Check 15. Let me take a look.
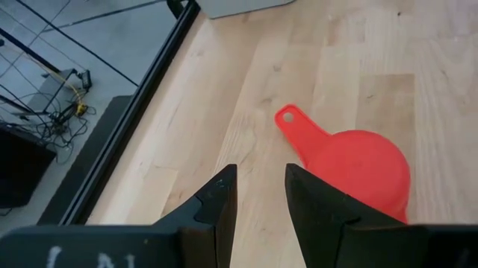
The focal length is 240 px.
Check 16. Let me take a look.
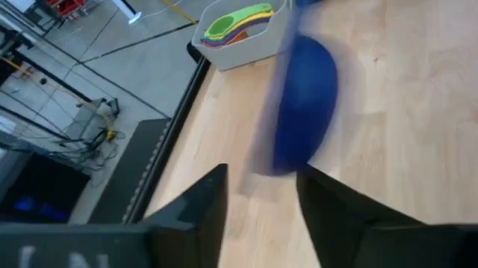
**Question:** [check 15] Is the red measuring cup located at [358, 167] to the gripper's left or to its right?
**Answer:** Right.

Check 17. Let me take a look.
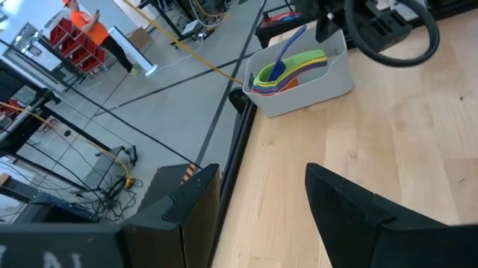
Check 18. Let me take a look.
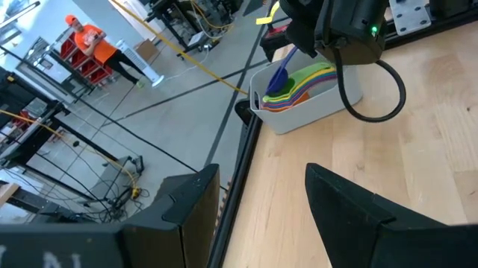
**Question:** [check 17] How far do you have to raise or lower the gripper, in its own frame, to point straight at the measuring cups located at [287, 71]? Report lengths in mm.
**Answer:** 17 mm up.

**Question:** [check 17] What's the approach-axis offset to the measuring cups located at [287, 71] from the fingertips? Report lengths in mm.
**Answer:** 364 mm.

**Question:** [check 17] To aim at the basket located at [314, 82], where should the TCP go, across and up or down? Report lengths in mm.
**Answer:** 114 mm to the right, then 1 mm up.

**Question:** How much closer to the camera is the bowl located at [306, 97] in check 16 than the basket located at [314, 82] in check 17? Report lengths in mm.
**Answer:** 325 mm.

